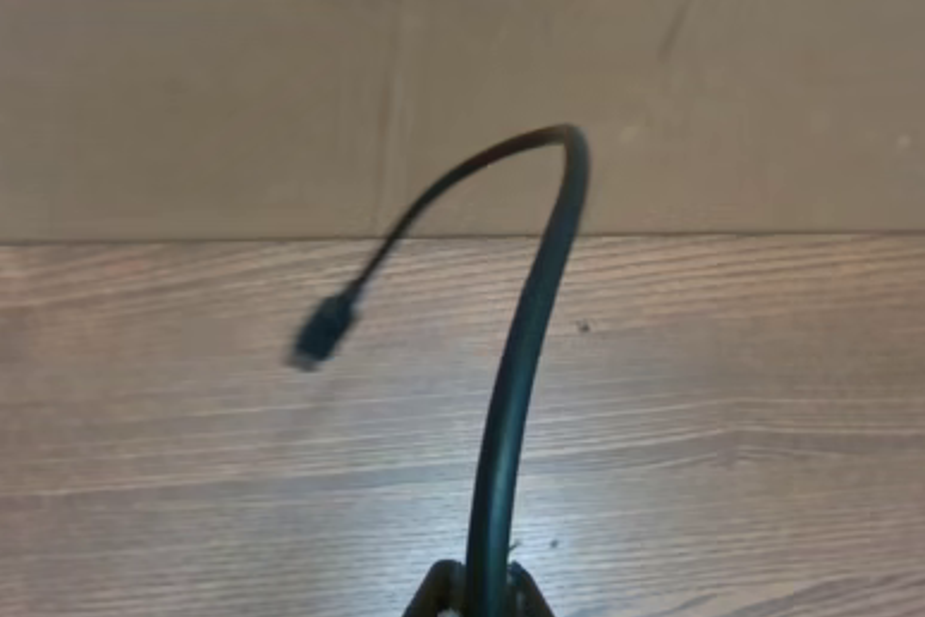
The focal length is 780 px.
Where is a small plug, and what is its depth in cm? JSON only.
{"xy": [331, 319], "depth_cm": 51.6}
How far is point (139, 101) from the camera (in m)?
0.403
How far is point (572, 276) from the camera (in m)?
0.558
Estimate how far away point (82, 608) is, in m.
0.423
